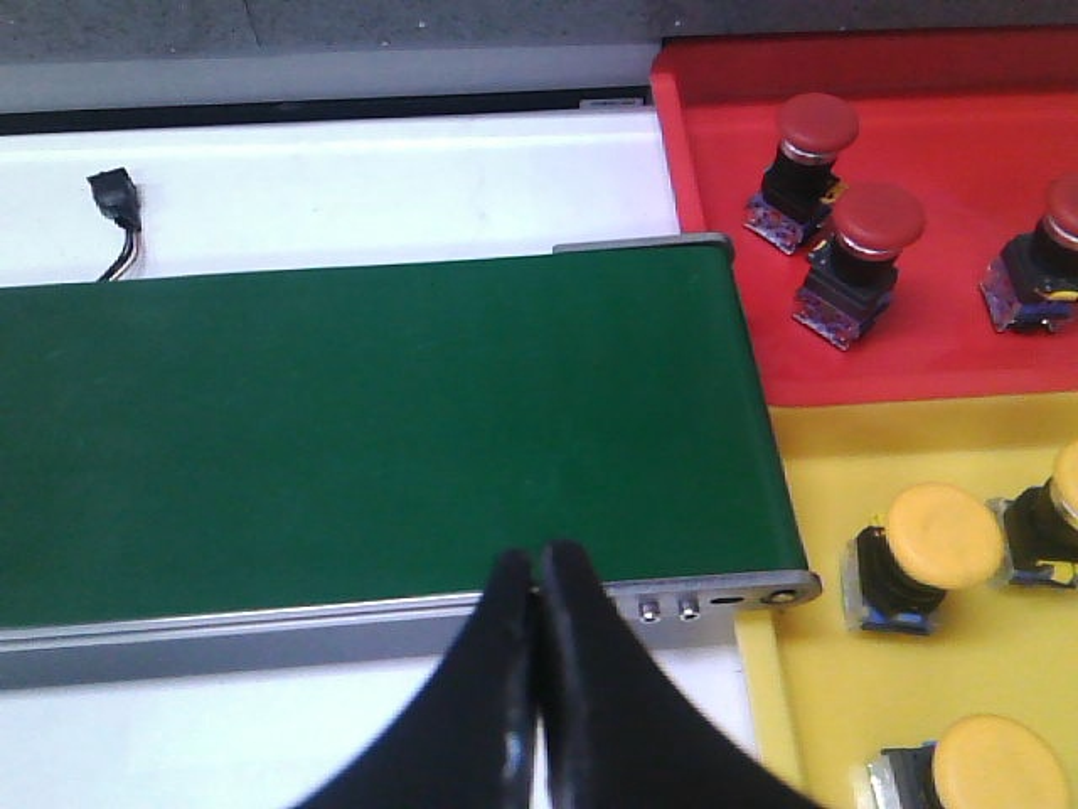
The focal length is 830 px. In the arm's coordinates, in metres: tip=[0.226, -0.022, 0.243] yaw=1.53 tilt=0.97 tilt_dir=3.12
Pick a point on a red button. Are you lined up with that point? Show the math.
Red button: pixel (1065, 189)
Spot straight below the gripper: (575, 803)
Gap right in the picture ≈ 0.221 m
Gap up in the picture ≈ 0.234 m
Picture right, in the arm's axes = (cos(yaw), sin(yaw)) = (cos(1.53), sin(1.53)) = (0.041, 0.999)
Picture up, in the arm's axes = (-sin(yaw), cos(yaw)) = (-0.999, 0.041)
Move = gap right × picture right + gap up × picture up = 0.221 × (0.041, 0.999) + 0.234 × (-0.999, 0.041) = (-0.225, 0.230) m
New position = tip + move = (0.226, -0.022) + (-0.225, 0.230) = (0.001, 0.208) m
Length of the move = √((-0.225)² + 0.230²) = 0.322 m
Lined up (within 0.02 m)? 0.322 ≥ 0.02, so no
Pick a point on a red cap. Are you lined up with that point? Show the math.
Red cap: pixel (817, 122)
Spot straight below the gripper: (575, 803)
Gap right in the picture ≈ 0.124 m
Gap up in the picture ≈ 0.281 m
Picture right, in the arm's axes = (cos(yaw), sin(yaw)) = (cos(1.53), sin(1.53)) = (0.041, 0.999)
Picture up, in the arm's axes = (-sin(yaw), cos(yaw)) = (-0.999, 0.041)
Move = gap right × picture right + gap up × picture up = 0.124 × (0.041, 0.999) + 0.281 × (-0.999, 0.041) = (-0.276, 0.135) m
New position = tip + move = (0.226, -0.022) + (-0.276, 0.135) = (-0.050, 0.113) m
Length of the move = √((-0.276)² + 0.135²) = 0.307 m
Lined up (within 0.02 m)? 0.307 ≥ 0.02, so no
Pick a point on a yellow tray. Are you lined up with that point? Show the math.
Yellow tray: pixel (836, 695)
Spot straight below the gripper: (575, 803)
Gap right in the picture ≈ 0.101 m
Gap up in the picture ≈ 0.046 m
Picture right, in the arm's axes = (cos(yaw), sin(yaw)) = (cos(1.53), sin(1.53)) = (0.041, 0.999)
Picture up, in the arm's axes = (-sin(yaw), cos(yaw)) = (-0.999, 0.041)
Move = gap right × picture right + gap up × picture up = 0.101 × (0.041, 0.999) + 0.046 × (-0.999, 0.041) = (-0.042, 0.103) m
New position = tip + move = (0.226, -0.022) + (-0.042, 0.103) = (0.184, 0.081) m
Length of the move = √((-0.042)² + 0.103²) = 0.111 m
Lined up (within 0.02 m)? 0.111 ≥ 0.02, so no
